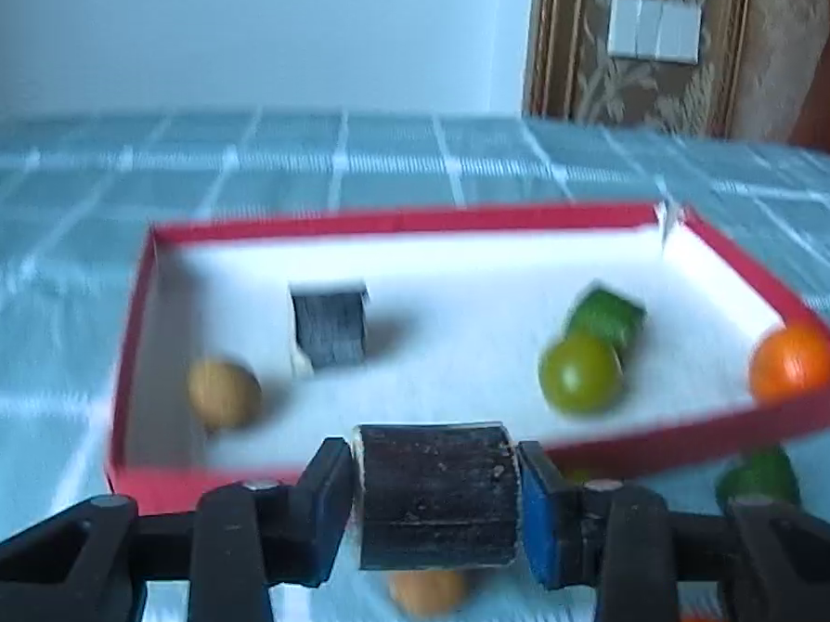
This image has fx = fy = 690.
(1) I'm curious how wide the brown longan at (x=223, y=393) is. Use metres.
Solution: around 0.027 metres
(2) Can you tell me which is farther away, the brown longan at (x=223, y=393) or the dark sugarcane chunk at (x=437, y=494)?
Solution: the brown longan
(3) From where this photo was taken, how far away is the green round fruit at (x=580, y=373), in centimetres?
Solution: around 26.2 centimetres
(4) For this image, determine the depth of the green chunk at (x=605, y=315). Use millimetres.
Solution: around 298 millimetres
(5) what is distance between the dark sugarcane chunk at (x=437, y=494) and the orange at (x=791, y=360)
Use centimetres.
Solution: around 20.5 centimetres
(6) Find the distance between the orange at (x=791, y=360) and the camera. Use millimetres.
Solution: around 265 millimetres
